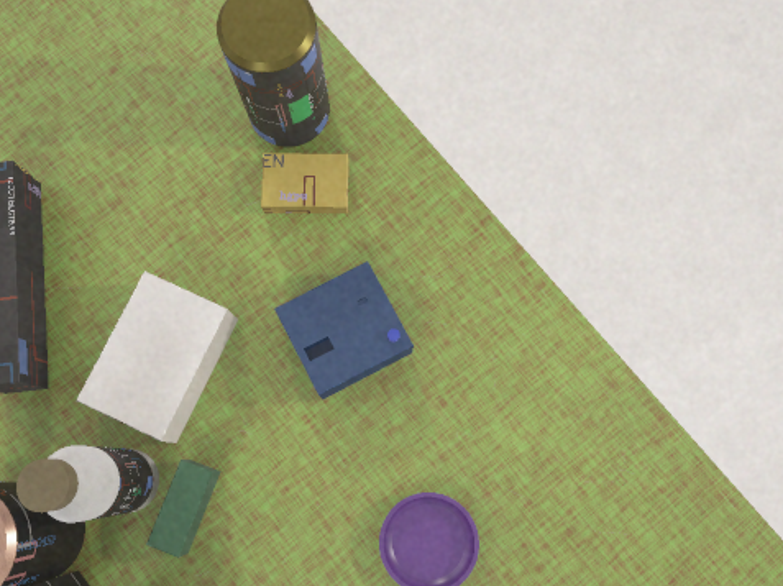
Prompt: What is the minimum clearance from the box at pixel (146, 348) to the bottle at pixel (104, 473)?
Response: 0.7 inches

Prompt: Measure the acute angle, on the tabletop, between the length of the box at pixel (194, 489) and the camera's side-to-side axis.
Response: 70 degrees

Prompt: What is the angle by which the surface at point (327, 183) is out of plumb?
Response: 90 degrees

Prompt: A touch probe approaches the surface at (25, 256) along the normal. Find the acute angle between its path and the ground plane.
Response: 0 degrees

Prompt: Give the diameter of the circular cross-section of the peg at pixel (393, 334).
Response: 0.3 inches

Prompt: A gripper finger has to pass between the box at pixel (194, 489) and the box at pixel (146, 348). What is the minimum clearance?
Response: 0.7 inches

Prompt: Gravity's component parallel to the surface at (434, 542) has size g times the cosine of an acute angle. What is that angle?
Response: 90 degrees

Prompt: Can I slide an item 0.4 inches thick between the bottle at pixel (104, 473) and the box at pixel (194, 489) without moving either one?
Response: yes

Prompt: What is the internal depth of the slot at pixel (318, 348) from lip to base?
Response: 0.5 inches

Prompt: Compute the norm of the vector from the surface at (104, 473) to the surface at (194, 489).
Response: 3.3 inches

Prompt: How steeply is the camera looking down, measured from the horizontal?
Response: 76 degrees

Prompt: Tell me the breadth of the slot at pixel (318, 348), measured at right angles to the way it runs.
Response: 0.4 inches

